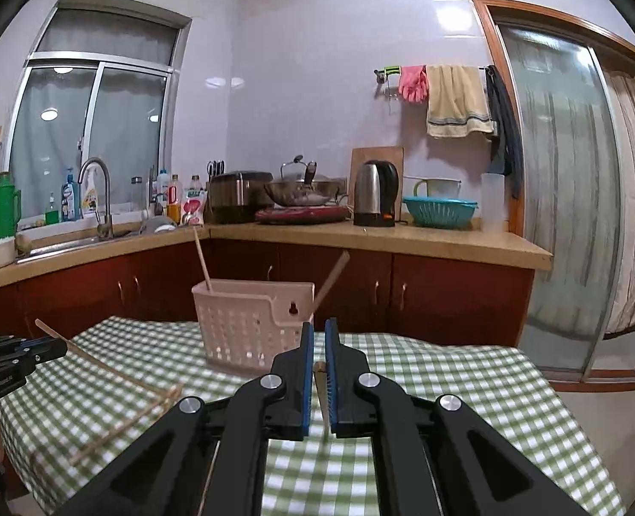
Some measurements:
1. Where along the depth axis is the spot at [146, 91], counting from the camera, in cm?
120.5 centimetres
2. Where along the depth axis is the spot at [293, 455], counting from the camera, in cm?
23.6 centimetres
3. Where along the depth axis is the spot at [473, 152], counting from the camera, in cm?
92.4 centimetres
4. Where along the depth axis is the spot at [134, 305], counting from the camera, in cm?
71.8 centimetres
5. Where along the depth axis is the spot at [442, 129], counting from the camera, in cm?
91.8 centimetres
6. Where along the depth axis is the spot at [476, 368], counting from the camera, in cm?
37.0 centimetres
